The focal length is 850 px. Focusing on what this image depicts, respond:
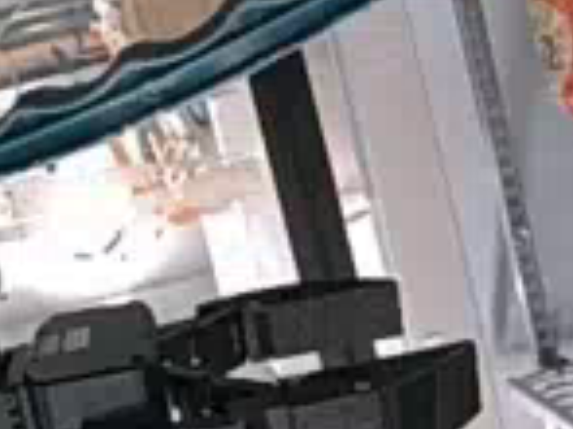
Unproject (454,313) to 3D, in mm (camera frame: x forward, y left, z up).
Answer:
(630, -117, -72)

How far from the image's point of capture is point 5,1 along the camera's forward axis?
64.9 cm

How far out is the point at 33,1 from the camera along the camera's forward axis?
0.651 meters

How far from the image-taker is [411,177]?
615mm

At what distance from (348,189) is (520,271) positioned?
0.431 feet

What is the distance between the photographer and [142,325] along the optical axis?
320mm

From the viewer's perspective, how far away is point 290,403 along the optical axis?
27.2cm

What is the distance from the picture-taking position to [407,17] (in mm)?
599

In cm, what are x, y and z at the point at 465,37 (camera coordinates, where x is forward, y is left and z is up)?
(58.6, -11.6, 11.8)

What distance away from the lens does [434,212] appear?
0.620 meters

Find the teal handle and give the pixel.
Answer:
[278,17]

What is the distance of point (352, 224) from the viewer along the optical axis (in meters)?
0.646

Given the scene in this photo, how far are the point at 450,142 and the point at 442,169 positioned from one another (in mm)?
21

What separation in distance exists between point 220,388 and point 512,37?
391 millimetres
